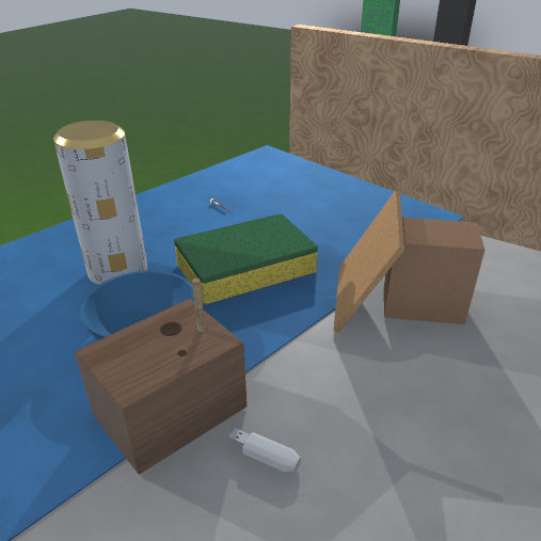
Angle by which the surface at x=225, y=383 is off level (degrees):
90 deg
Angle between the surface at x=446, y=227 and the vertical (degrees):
90 deg
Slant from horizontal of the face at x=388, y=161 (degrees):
90 deg
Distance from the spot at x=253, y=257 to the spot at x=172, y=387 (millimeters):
186 mm
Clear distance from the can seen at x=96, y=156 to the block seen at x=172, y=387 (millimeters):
118 mm
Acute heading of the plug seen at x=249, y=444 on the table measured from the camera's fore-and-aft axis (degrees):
61 deg
